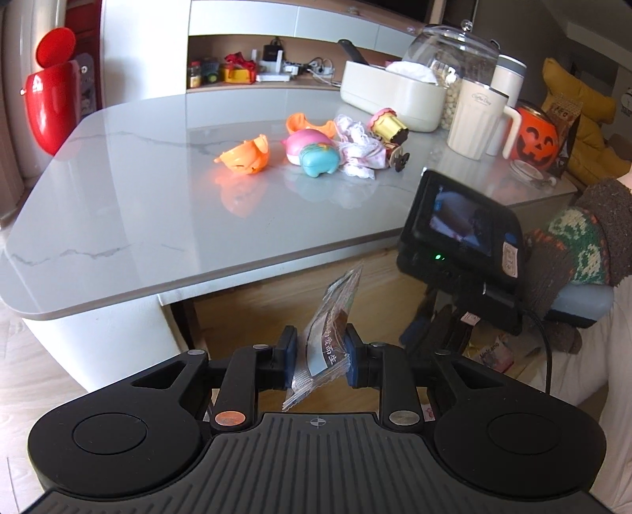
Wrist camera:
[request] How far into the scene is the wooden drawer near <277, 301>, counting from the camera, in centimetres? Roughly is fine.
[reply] 33 cm.
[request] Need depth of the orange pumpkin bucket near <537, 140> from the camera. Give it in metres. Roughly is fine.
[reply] 0.46 m.
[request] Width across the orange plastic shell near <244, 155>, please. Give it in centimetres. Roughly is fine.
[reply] 4 cm.
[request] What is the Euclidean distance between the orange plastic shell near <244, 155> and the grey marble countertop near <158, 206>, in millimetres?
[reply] 84 mm.
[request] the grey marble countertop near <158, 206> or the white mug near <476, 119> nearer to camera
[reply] The grey marble countertop.
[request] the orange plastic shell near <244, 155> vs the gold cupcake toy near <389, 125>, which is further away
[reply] The gold cupcake toy.
